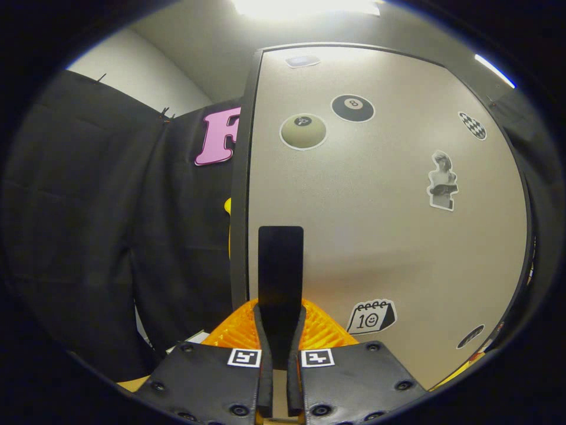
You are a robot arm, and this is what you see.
Between the shoe cabinet door at [372, 236] and the spot at [213, 159], the one lying at greater depth is the spot at [213, 159].
When the calendar sticker at [371, 316] and the spot at [200, 261] are compared by camera distance, the farther is the spot at [200, 261].
Of the spot at [190, 209] and the statue sticker at [443, 180], the one sitting further away is the spot at [190, 209].
The nearer to the camera, of the spot at [265, 237] and the spot at [323, 350], is the spot at [323, 350].
Weighing the spot at [171, 111] against the spot at [428, 254] for camera distance, the nearer is the spot at [428, 254].
As the crow flies, the statue sticker at [443, 180] to the shoe cabinet door at [372, 236] is 9 cm.
